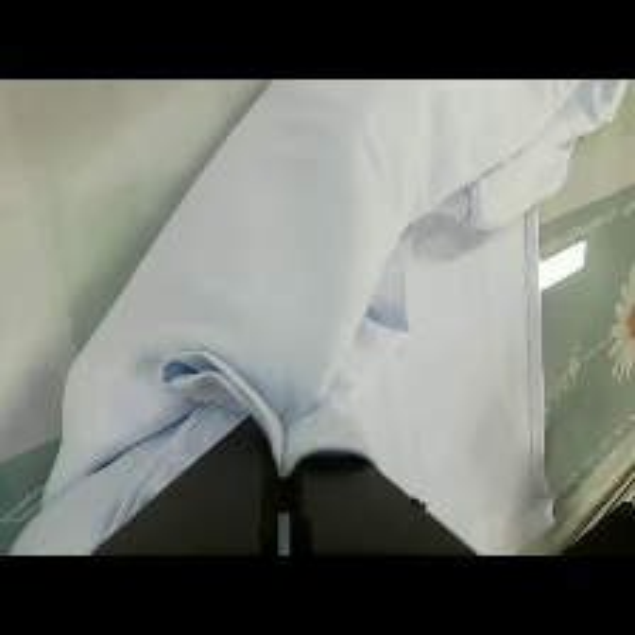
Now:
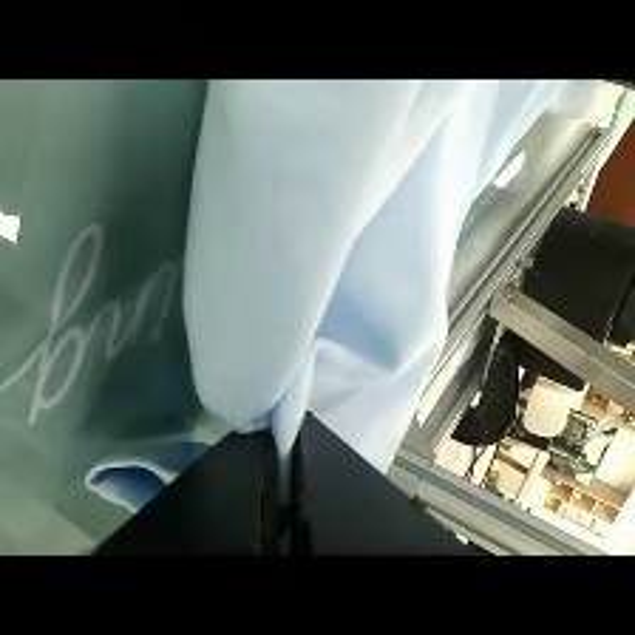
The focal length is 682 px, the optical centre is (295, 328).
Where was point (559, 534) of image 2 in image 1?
out of view
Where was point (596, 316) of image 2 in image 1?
out of view
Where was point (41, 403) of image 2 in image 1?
out of view
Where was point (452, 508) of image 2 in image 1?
out of view
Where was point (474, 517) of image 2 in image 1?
out of view
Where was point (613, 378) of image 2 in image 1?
out of view
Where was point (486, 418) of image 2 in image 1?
out of view
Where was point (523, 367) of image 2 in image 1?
out of view
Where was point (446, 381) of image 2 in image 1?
out of view
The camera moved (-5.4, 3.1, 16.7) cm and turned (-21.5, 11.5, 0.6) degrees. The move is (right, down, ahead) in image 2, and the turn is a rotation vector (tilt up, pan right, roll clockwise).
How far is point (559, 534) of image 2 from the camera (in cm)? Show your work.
In image 1: out of view, so can't triangulate
Depth by eye ≈ 33.5 cm
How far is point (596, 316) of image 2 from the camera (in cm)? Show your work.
In image 1: out of view, so can't triangulate
Depth by eye ≈ 50.6 cm
